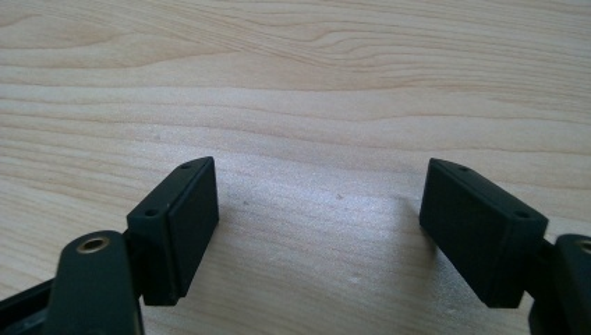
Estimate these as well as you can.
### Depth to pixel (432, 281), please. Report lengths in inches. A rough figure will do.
About 4 in from the camera.

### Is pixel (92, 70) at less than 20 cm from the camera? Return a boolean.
true

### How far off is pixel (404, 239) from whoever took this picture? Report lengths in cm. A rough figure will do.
It's 10 cm away.

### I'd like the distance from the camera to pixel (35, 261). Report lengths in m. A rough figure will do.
About 0.10 m from the camera.

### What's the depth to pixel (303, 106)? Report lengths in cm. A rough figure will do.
Approximately 13 cm.

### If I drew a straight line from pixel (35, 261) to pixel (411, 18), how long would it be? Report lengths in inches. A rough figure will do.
About 7 in, straight-line.

